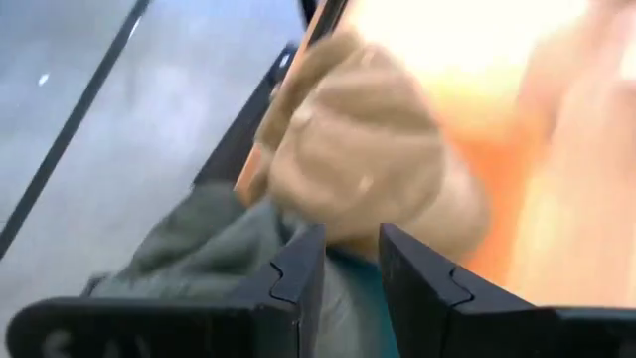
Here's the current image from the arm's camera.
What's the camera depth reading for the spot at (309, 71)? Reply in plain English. 0.29 m from the camera.
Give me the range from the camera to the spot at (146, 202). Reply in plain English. Somewhere near 1.35 m.
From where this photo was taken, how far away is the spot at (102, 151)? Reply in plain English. Looks like 1.43 m.
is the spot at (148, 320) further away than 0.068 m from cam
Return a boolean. false
